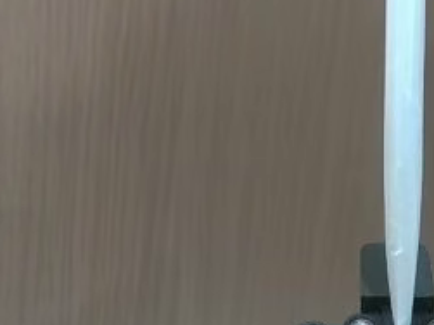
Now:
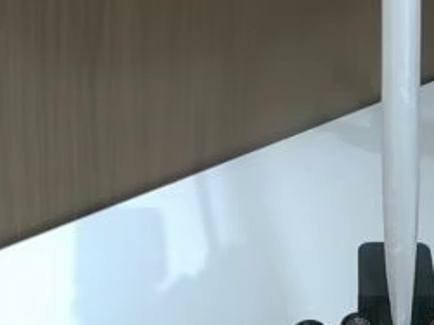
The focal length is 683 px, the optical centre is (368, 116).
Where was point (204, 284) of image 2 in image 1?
out of view
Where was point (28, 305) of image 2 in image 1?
out of view
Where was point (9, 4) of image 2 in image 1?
out of view
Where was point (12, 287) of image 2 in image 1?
out of view
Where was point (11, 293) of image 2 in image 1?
out of view
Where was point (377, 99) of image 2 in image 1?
out of view
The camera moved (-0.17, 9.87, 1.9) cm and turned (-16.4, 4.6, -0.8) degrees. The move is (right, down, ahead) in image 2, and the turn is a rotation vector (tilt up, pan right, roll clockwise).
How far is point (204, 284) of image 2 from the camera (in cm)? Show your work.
Match in image 1: out of view, so can't triangulate
Estimated depth ≈ 41.6 cm
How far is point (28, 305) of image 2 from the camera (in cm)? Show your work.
Match in image 1: out of view, so can't triangulate
Estimated depth ≈ 37.6 cm
